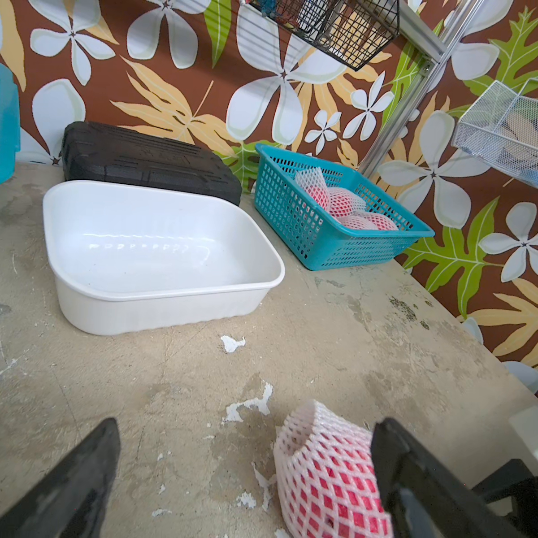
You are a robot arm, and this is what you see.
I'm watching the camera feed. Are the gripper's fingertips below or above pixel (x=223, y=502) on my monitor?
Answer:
In the picture, the gripper's fingertips are above pixel (x=223, y=502).
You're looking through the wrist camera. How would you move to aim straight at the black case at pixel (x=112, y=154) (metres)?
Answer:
Go 0.175 m to the left and 0.033 m up.
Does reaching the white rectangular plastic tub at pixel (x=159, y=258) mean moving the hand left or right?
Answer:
Should be left.
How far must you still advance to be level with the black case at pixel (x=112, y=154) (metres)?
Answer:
Around 0.343 m to go.
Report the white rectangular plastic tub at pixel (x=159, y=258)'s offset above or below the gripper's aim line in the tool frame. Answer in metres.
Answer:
The gripper's vertical error to the white rectangular plastic tub at pixel (x=159, y=258), expressed in its own frame, is 0.076 m down.
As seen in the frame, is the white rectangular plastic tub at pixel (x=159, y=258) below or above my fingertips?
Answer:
In the frame, the white rectangular plastic tub at pixel (x=159, y=258) is above the fingertips.
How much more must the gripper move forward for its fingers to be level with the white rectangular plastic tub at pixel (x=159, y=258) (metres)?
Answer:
0.279 m more.
